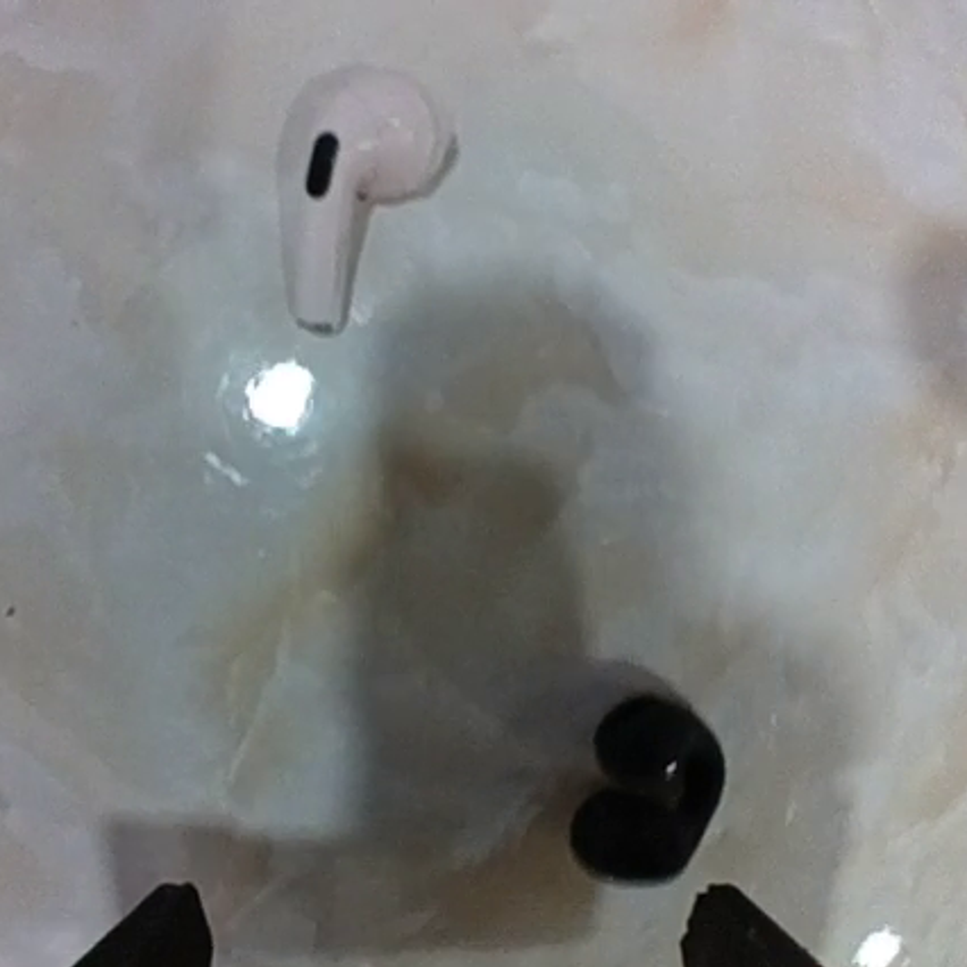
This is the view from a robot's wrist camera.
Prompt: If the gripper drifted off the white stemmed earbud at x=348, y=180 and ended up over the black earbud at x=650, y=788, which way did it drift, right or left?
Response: Right.

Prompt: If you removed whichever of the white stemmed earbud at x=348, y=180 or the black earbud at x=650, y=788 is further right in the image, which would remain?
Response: The white stemmed earbud.

